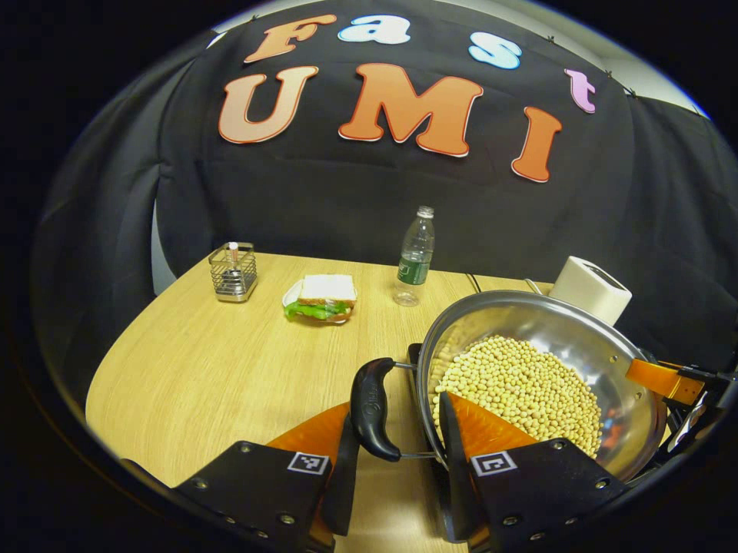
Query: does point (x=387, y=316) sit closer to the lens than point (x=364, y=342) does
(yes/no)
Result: no
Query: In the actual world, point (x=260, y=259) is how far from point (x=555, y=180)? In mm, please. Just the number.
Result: 937
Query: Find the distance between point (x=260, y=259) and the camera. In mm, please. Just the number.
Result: 665
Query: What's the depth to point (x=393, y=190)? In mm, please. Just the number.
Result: 659
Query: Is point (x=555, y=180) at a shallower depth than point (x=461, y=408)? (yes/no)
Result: no
